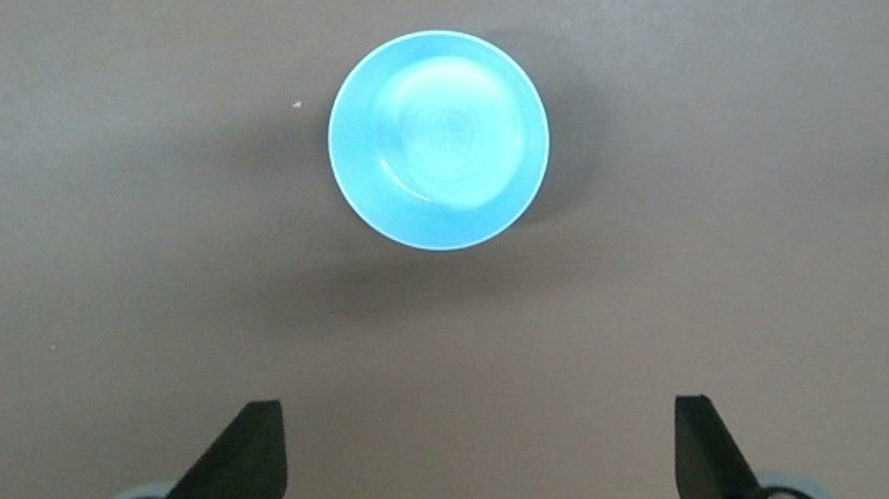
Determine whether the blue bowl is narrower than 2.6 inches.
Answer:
Nope
